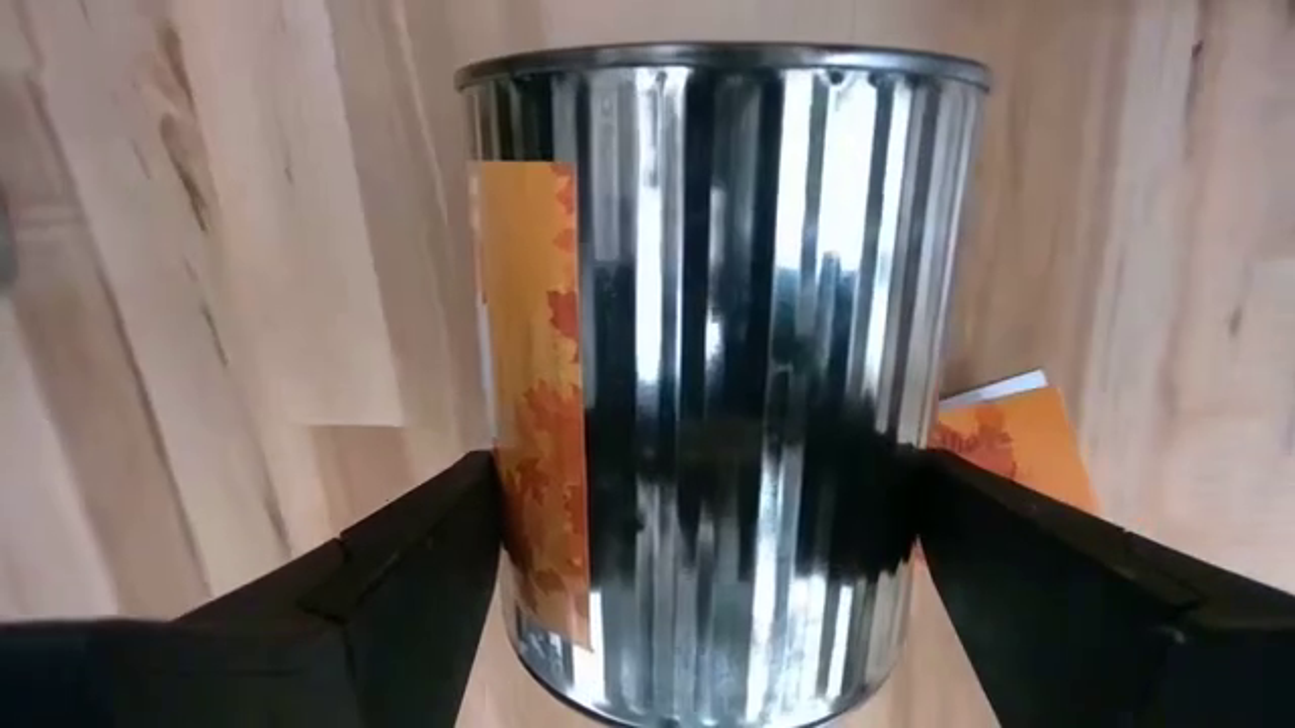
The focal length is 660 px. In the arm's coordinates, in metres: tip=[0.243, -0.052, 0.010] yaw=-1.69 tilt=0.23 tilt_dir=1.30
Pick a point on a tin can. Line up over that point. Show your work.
Tin can: pixel (721, 365)
Going straight down, the gripper lands at: (724, 476)
Gap right in the picture ≈ 0.003 m
Gap up in the picture ≈ 0.029 m
Picture right, in the arm's axes = (cos(yaw), sin(yaw)) = (cos(-1.69), sin(-1.69)) = (-0.119, -0.993)
Picture up, in the arm's axes = (-sin(yaw), cos(yaw)) = (0.993, -0.119)
Move = gap right * picture right + gap up * picture up = 0.003 * (-0.119, -0.993) + 0.029 * (0.993, -0.119) = (0.028, -0.006) m
New position = tip + move = (0.243, -0.052) + (0.028, -0.006) = (0.271, -0.058) m
Distance to move = sqrt(0.028^2 + (-0.006)^2) = 0.029 m
Already lined up (within 0.02 m)? 0.029 >= 0.02, so no
